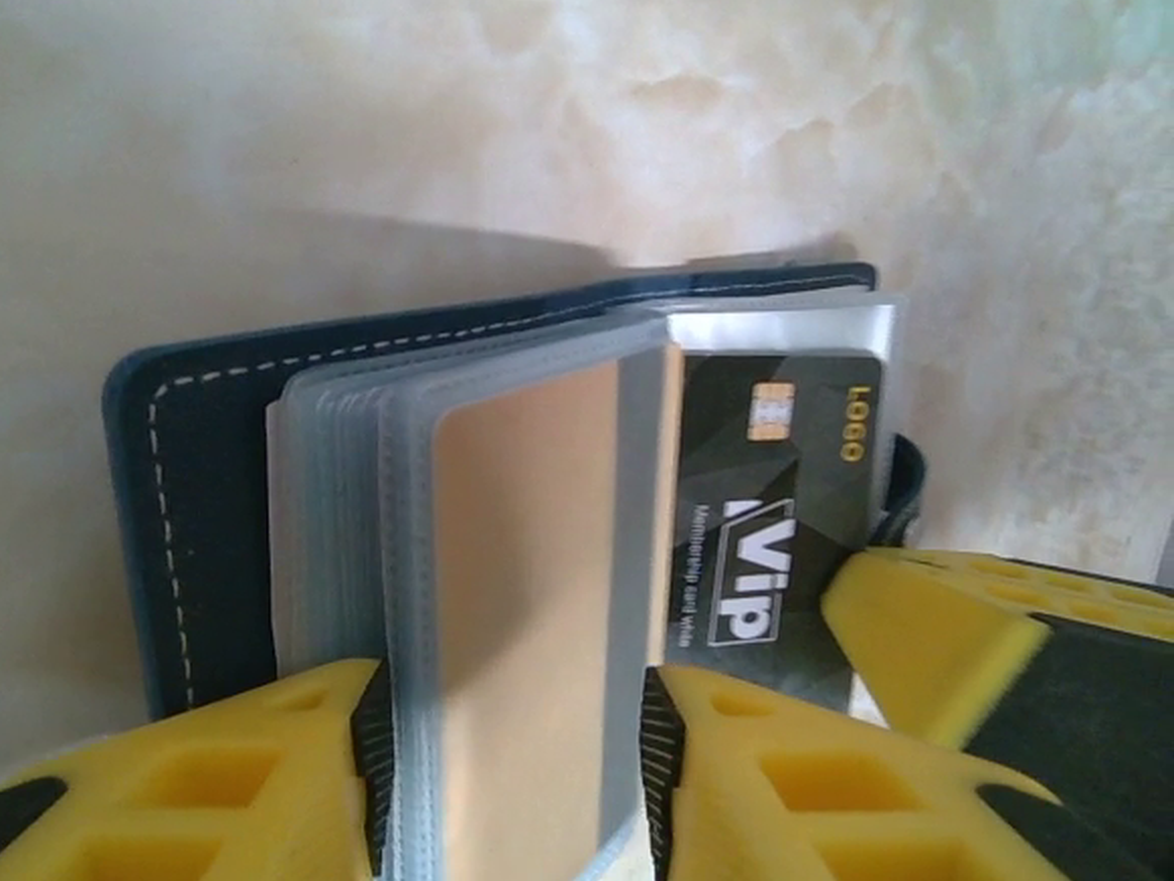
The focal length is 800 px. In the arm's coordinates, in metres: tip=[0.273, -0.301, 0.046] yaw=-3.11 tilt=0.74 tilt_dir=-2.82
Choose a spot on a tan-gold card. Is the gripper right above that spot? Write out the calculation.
Tan-gold card: pixel (528, 589)
Going straight down, the gripper lands at: (486, 676)
Gap right in the image ≈ 0.008 m
Gap up in the image ≈ 0.009 m
Image right, in the arm's axes = (cos(yaw), sin(yaw)) = (cos(-3.11), sin(-3.11)) = (-1.000, -0.032)
Image up, in the arm's axes = (-sin(yaw), cos(yaw)) = (0.032, -1.000)
Move = gap right · image right + gap up · image up = 0.008 · (-1.000, -0.032) + 0.009 · (0.032, -1.000) = (-0.008, -0.009) m
New position = tip + move = (0.273, -0.301) + (-0.008, -0.009) = (0.265, -0.310) m
Distance to move = √((-0.008)² + (-0.009)²) = 0.012 m
Lined up (within 0.02 m)? 0.012 < 0.02, so yes
